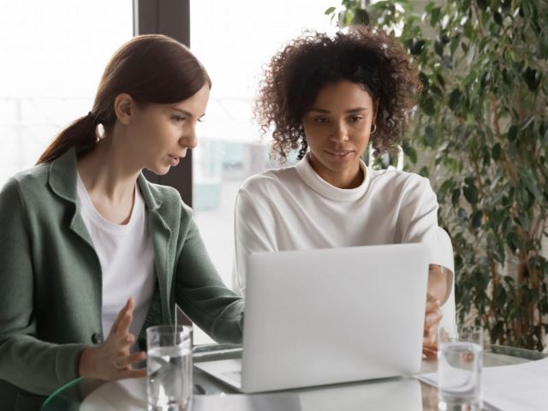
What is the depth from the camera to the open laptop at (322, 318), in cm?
141.1
